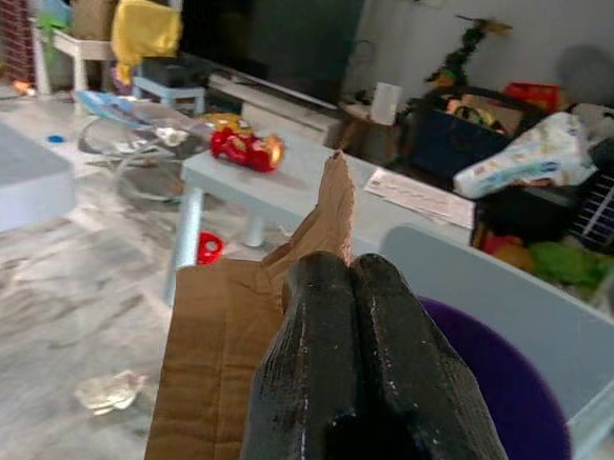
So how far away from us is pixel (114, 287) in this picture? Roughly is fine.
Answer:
It's 51 inches away.
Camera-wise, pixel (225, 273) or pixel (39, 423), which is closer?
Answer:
Looks like pixel (225, 273).
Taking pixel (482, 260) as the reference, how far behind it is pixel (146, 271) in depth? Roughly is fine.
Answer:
30 inches.
